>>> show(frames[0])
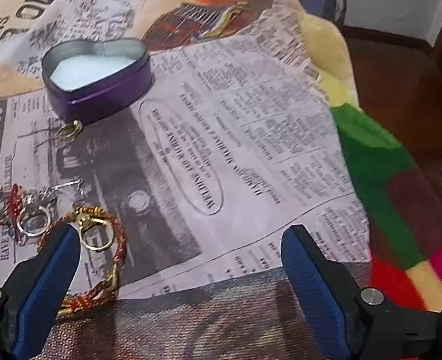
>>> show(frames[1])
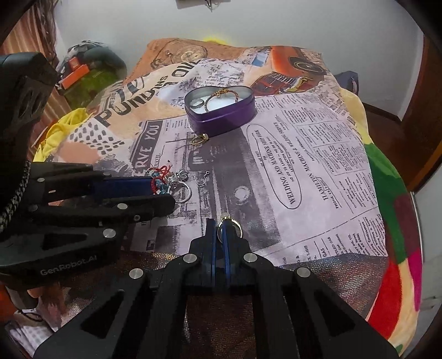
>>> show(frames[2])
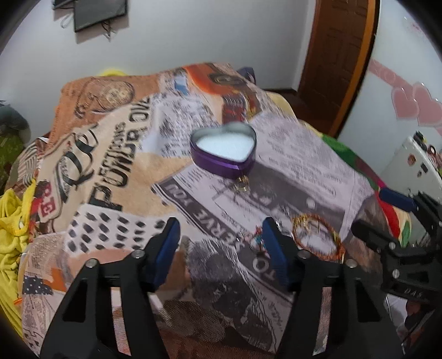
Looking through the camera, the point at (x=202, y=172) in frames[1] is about 16 centimeters away.
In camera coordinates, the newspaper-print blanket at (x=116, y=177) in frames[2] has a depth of 18 centimeters.
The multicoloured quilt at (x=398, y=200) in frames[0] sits 22 centimeters from the camera.
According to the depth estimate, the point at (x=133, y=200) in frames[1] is 11 centimeters from the camera.
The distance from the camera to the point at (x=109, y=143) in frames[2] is 25 centimeters.
